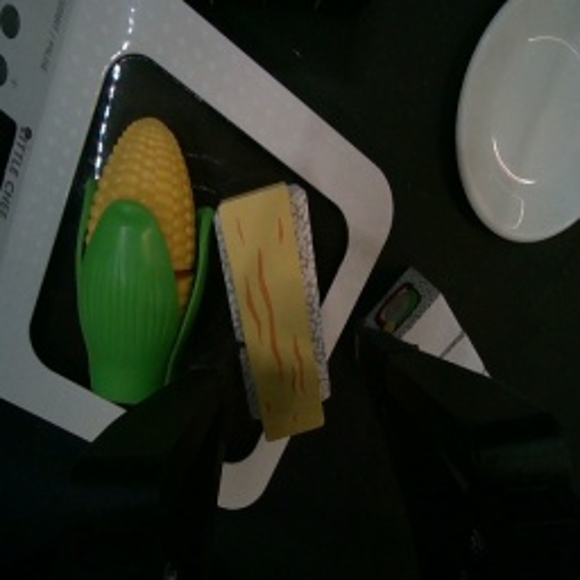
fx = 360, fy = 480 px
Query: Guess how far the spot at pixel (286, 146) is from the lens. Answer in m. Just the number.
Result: 0.157
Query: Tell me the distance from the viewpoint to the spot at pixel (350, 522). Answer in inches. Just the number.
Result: 9.9
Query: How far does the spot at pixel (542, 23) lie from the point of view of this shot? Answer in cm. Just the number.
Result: 17.3
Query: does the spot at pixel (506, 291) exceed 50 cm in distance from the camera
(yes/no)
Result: no
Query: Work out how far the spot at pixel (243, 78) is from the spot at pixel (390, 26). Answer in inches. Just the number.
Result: 3.5
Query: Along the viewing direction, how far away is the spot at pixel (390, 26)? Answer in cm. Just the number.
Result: 18.3
